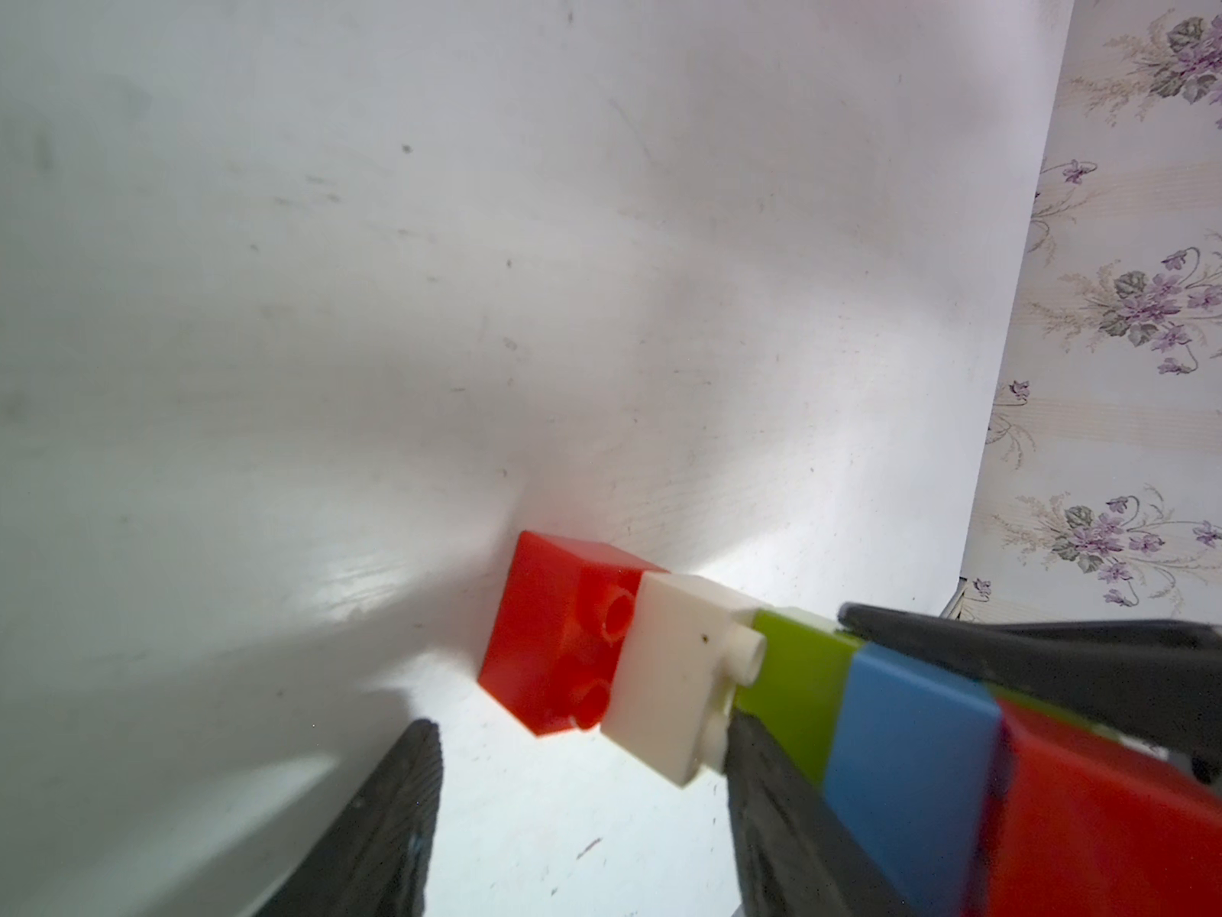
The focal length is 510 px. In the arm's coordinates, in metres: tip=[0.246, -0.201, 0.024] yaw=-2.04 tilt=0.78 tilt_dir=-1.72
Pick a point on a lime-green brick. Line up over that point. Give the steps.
Lime-green brick: pixel (793, 698)
Going straight down, the gripper lands at: (566, 725)
Gap right in the picture ≈ 0.030 m
Gap up in the picture ≈ 0.006 m
Picture right, in the arm's axes = (cos(yaw), sin(yaw)) = (cos(-2.04), sin(-2.04)) = (-0.452, -0.892)
Picture up, in the arm's axes = (-sin(yaw), cos(yaw)) = (0.892, -0.452)
Move = gap right × picture right + gap up × picture up = 0.030 × (-0.452, -0.892) + 0.006 × (0.892, -0.452) = (-0.008, -0.029) m
New position = tip + move = (0.246, -0.201) + (-0.008, -0.029) = (0.238, -0.230) m
Distance to move = √((-0.008)² + (-0.029)²) = 0.030 m
Lined up before moving (within 0.02 m)? 0.030 ≥ 0.02, so no
